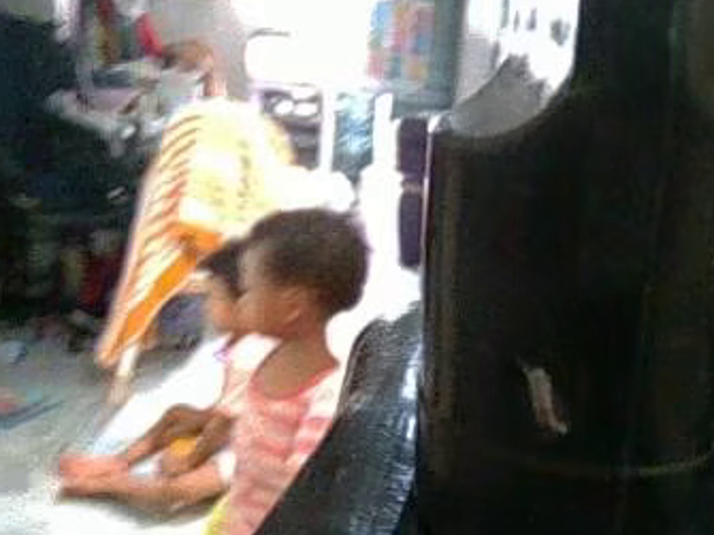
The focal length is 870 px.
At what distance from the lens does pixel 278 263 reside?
117.7cm

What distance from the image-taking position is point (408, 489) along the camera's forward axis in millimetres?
65

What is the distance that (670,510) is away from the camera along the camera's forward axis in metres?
0.055

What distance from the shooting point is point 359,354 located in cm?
8.6

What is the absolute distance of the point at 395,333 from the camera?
8.6 cm

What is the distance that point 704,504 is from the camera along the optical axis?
5.6 cm

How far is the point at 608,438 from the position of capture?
2.11 inches

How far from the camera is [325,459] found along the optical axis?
2.70 inches

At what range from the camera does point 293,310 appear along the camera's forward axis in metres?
1.182
